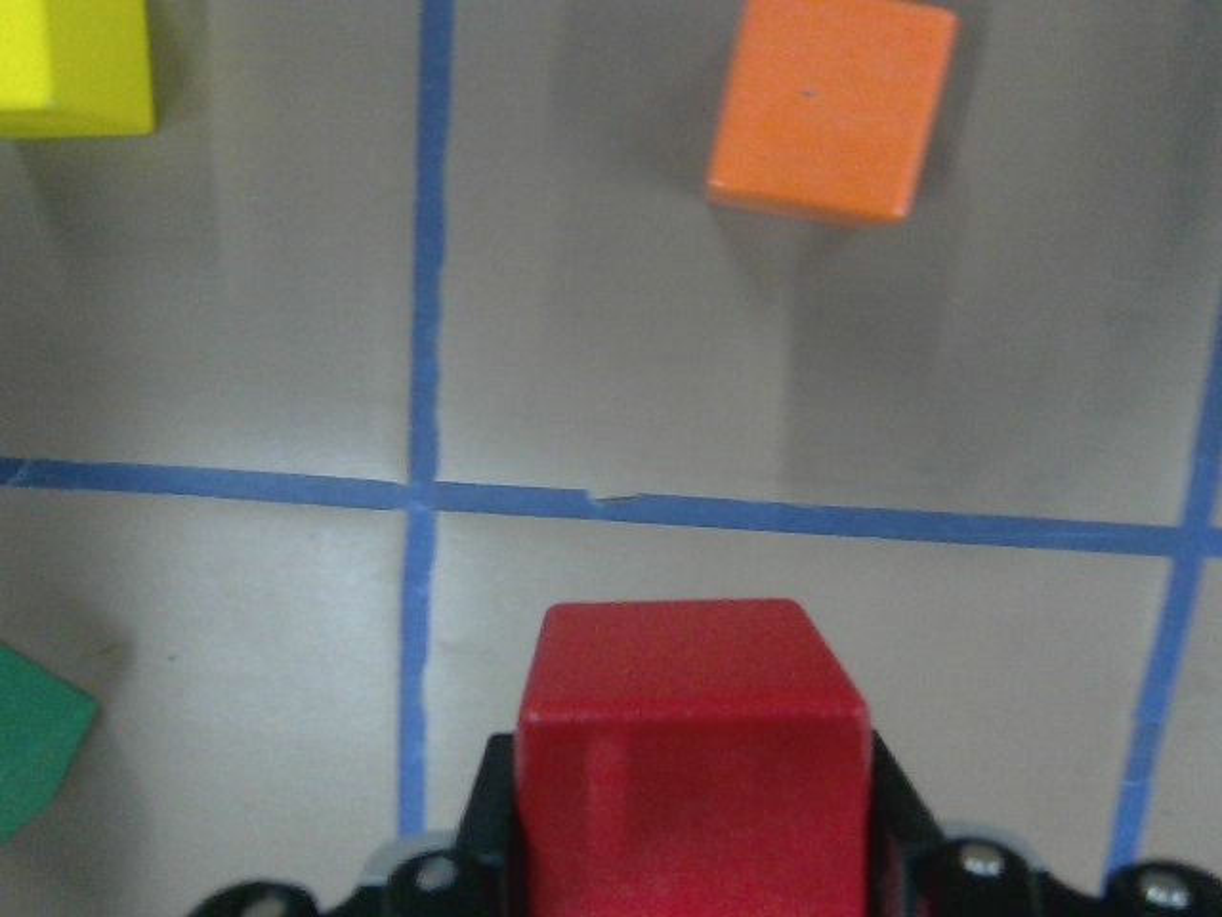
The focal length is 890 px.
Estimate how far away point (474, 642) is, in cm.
30.0
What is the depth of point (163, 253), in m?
0.279
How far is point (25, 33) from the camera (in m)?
0.220
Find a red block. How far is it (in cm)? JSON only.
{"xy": [694, 765], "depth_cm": 12.1}
